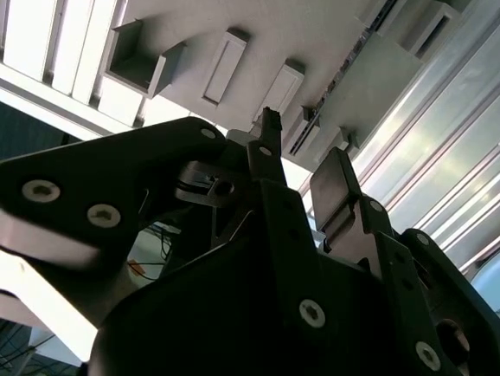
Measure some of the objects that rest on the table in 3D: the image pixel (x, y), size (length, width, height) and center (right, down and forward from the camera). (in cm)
- gray rectangular block: [439, 18], [3.4, 1.8, 2.7], [11.7, -10.6, 21.5] cm
- gray open box: [148, 75], [4.2, 3.7, 3.7], [-7.3, -9.2, 24.2] cm

